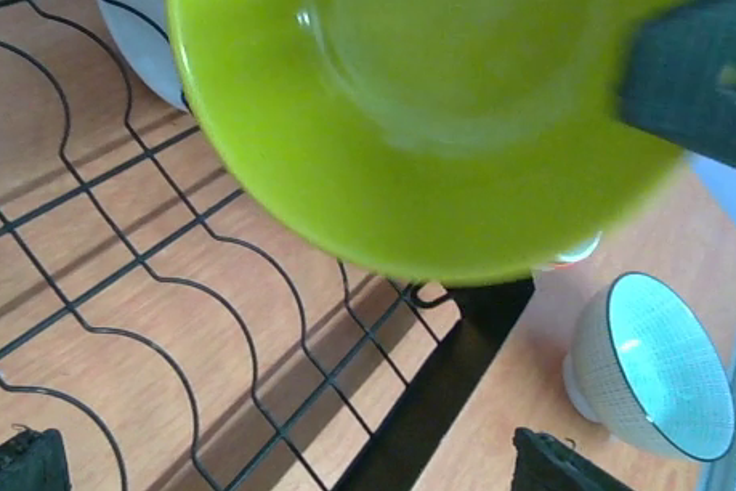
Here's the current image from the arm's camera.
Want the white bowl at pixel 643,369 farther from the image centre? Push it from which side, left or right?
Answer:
Left
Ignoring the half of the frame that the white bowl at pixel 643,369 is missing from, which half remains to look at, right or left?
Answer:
Right
